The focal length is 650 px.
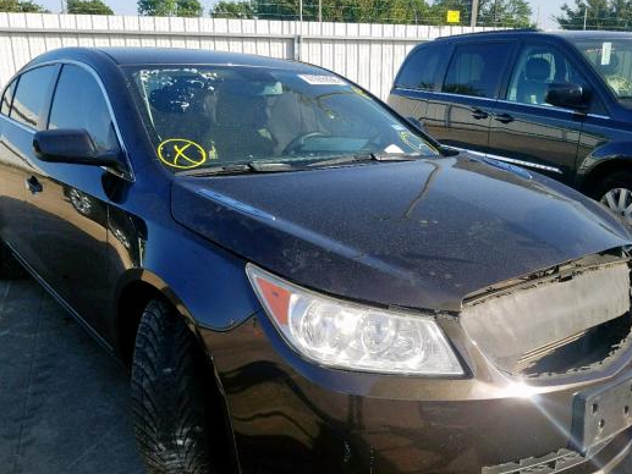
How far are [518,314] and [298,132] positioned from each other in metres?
1.46

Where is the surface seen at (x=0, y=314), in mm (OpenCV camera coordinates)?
(-1976, 486, 4020)

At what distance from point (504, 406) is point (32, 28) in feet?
40.4

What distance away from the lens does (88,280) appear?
278 cm

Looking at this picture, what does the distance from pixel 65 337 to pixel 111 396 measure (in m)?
0.83

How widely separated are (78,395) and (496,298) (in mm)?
2100

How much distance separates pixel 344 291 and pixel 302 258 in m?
0.17

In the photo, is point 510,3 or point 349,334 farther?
point 510,3

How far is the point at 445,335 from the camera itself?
170 centimetres

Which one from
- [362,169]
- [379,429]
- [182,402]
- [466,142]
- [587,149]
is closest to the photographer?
[379,429]

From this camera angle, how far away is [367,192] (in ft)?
7.74

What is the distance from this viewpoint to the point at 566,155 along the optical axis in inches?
202

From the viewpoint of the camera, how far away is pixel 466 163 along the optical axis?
2999mm

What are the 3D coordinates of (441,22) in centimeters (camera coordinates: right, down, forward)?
(392, -668, 2041)

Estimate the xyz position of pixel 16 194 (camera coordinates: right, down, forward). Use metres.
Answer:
(-1.72, -0.24, 3.70)

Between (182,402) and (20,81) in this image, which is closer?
(182,402)

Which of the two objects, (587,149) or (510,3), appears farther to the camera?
(510,3)

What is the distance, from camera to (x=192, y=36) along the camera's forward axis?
41.3ft

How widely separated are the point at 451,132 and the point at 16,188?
153 inches

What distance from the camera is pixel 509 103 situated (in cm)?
558

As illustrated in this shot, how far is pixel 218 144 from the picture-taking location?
2.67m

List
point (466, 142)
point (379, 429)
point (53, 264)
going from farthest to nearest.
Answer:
point (466, 142)
point (53, 264)
point (379, 429)

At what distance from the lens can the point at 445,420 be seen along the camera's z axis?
5.43ft
